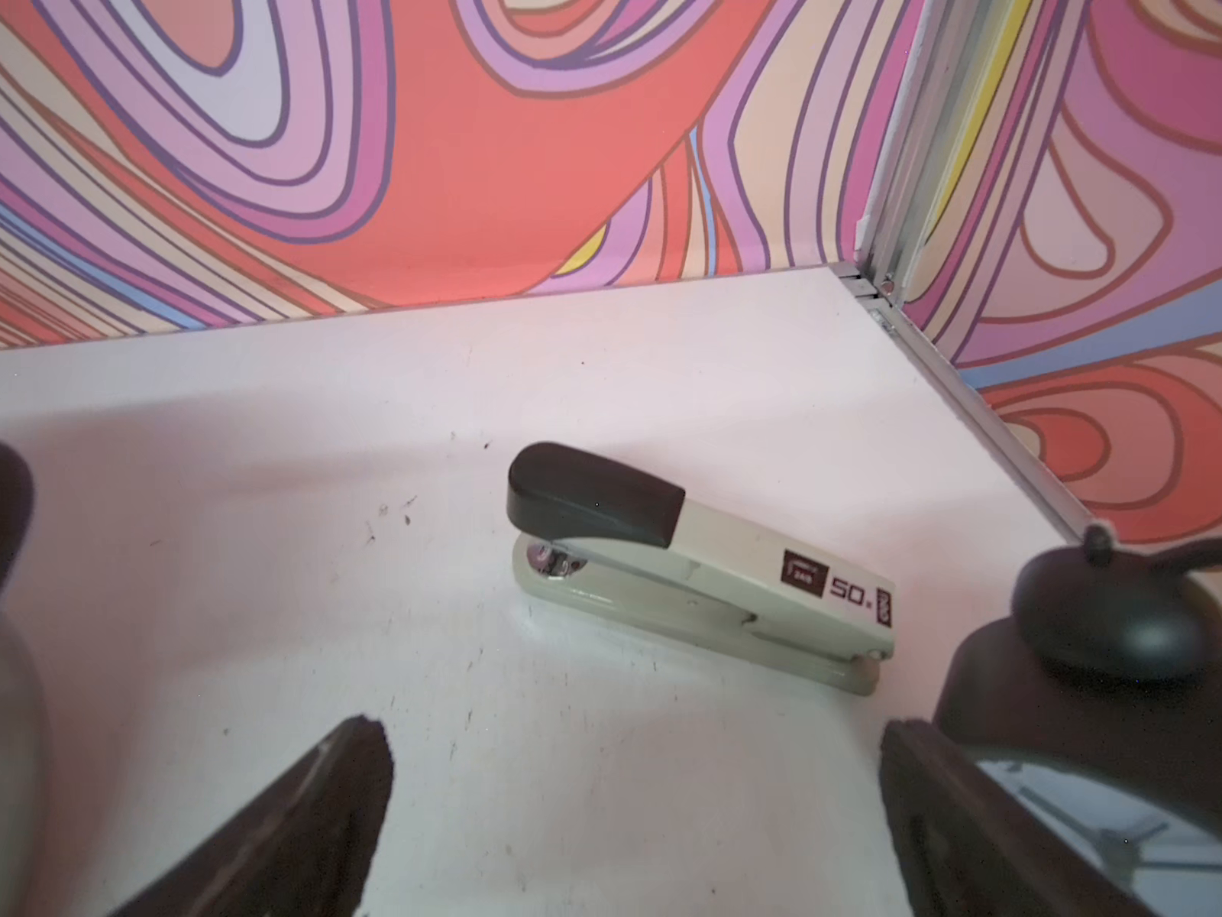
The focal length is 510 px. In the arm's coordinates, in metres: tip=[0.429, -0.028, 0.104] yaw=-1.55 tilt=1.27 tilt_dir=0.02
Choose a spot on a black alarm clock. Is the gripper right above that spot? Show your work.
Black alarm clock: pixel (1129, 772)
Going straight down, the gripper lands at: (642, 868)
Gap right in the image ≈ 0.101 m
Gap up in the image ≈ 0.002 m
Image right, in the arm's axes = (cos(yaw), sin(yaw)) = (cos(-1.55), sin(-1.55)) = (0.021, -1.000)
Image up, in the arm's axes = (-sin(yaw), cos(yaw)) = (1.000, 0.021)
Move = gap right · image right + gap up · image up = 0.101 · (0.021, -1.000) + 0.002 · (1.000, 0.021) = (0.004, -0.101) m
New position = tip + move = (0.429, -0.028) + (0.004, -0.101) = (0.433, -0.129) m
Length of the move = √(0.004² + (-0.101)²) = 0.101 m
Lined up (within 0.02 m)? 0.101 ≥ 0.02, so no
